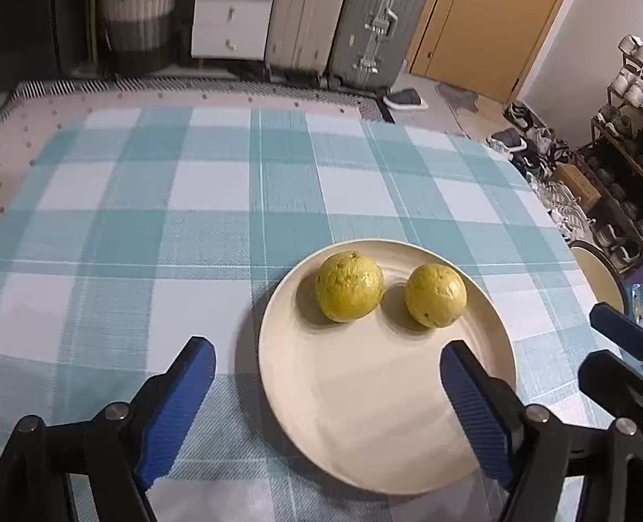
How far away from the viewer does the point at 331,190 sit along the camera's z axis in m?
0.39

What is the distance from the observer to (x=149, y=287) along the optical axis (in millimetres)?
269

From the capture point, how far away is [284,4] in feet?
4.31

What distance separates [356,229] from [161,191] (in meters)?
0.22

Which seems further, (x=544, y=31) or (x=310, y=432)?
(x=544, y=31)

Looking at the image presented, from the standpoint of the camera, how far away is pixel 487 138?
173.7cm

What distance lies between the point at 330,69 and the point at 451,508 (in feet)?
6.17

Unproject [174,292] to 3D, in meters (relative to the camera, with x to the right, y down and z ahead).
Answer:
(-0.126, 0.027, 0.273)

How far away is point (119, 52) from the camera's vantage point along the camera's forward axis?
4.336 ft

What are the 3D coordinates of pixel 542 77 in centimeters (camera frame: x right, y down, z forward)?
(175.2, -144.9, 200.5)

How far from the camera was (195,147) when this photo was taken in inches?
15.37

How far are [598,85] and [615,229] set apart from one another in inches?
42.86

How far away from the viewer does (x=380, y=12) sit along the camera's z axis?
1334 millimetres

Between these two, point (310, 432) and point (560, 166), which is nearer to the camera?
point (310, 432)

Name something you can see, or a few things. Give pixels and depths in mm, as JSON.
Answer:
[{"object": "teal-and-white checked tablecloth", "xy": [126, 247], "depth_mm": 286}, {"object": "cream plate", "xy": [376, 435], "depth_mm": 233}]

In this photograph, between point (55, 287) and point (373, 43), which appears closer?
point (55, 287)

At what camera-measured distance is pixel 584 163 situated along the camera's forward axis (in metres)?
1.49

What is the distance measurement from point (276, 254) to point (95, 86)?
5.857ft
